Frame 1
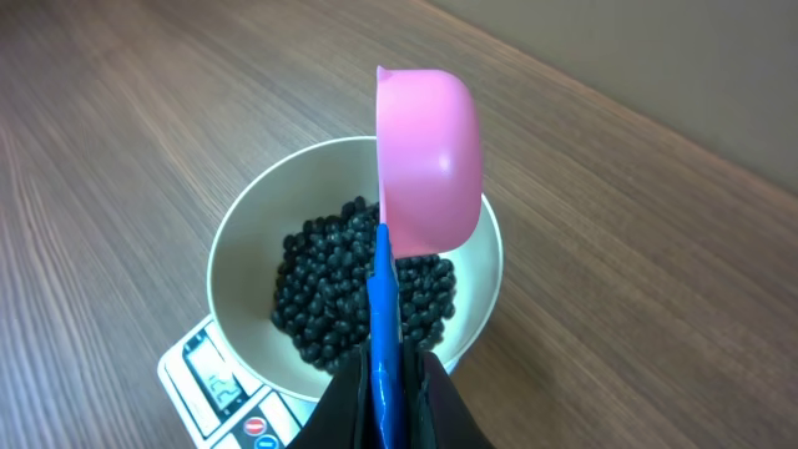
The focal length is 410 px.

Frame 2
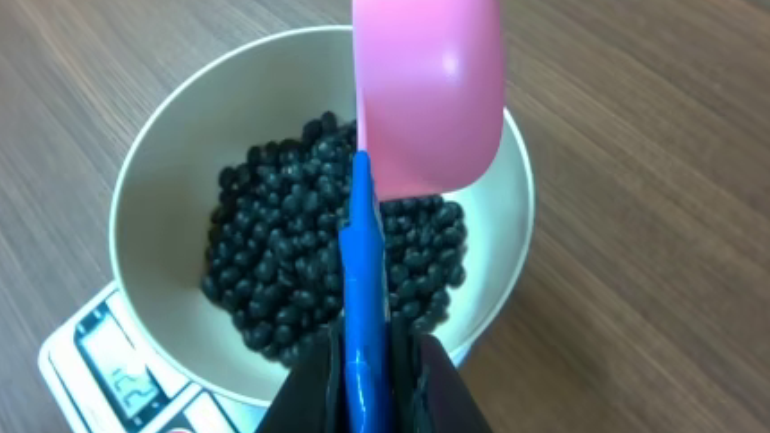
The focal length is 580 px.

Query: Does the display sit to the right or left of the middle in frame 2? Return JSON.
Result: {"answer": "left"}
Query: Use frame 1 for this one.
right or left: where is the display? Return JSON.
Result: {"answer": "left"}
